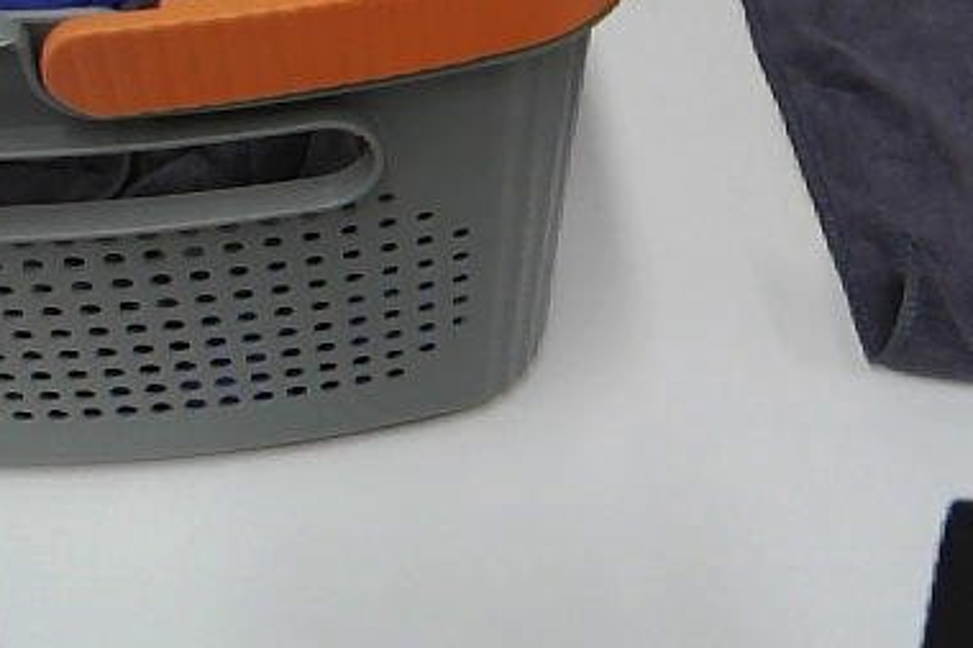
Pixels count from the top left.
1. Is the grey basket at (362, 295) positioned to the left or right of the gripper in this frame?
left
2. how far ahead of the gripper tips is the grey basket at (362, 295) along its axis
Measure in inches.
8.8 inches
